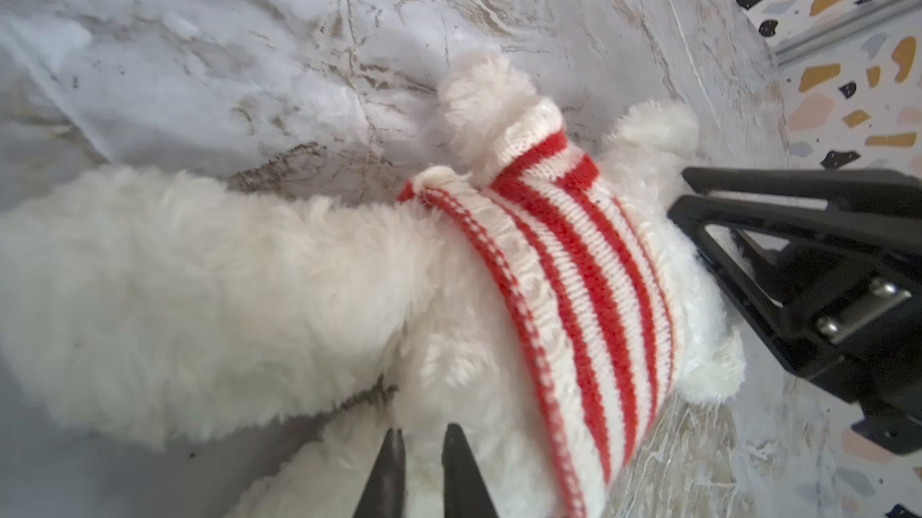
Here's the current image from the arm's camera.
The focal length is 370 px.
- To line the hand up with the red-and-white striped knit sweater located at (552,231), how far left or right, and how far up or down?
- Right by 4.2 cm, then up by 3.8 cm.
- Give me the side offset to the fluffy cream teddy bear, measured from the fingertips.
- Left by 5.9 cm.
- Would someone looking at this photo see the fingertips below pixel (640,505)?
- No.
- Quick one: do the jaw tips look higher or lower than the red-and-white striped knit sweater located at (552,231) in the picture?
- Lower.
